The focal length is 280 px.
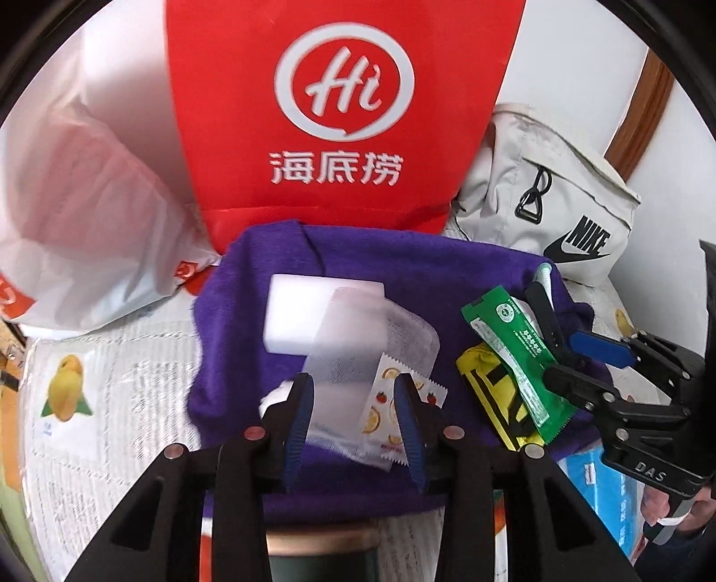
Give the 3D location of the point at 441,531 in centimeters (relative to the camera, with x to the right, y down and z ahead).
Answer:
(6.3, 15.8, 14.3)

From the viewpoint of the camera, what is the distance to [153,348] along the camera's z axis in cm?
18.0

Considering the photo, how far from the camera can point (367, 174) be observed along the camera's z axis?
189 millimetres

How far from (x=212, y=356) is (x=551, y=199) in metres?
0.344

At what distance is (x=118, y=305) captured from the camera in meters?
0.157

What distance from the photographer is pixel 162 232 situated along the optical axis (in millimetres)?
178

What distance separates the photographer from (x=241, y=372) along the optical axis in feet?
0.530

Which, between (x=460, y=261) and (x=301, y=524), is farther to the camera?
(x=460, y=261)

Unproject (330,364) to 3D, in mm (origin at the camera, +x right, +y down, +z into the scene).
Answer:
(-14, 33, 171)

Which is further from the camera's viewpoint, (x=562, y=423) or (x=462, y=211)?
(x=462, y=211)

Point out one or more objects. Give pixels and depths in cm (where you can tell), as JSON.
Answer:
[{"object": "white plastic bag", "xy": [90, 215]}, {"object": "fruit-print sachet", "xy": [385, 421], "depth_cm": 16.1}, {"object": "blue box", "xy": [609, 493]}, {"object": "white foam block", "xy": [304, 309], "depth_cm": 17.8}, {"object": "purple cloth", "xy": [358, 264], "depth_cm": 24.0}, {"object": "white mesh wrap", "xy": [376, 340]}]

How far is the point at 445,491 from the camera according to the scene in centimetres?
6.0

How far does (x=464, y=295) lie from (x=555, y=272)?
12.8 cm

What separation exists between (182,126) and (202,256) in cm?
12.7

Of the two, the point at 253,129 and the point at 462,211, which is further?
the point at 462,211

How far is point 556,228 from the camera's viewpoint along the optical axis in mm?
237

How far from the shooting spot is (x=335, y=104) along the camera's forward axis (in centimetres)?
13.7

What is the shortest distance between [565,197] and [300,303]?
298 mm
